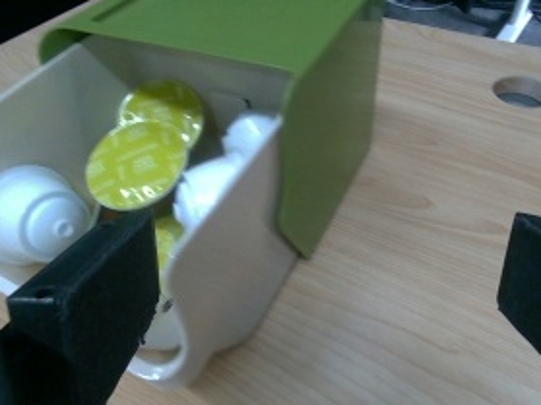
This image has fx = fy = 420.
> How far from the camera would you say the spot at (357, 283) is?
0.247 metres.
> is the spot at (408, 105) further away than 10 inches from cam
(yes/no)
Yes
